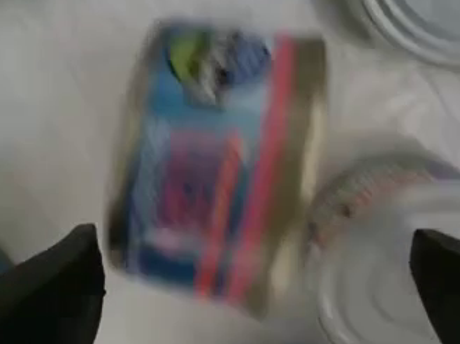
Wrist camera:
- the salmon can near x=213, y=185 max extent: 2.6 in
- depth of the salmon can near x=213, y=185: 4.1 in
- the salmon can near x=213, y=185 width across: 1.8 in
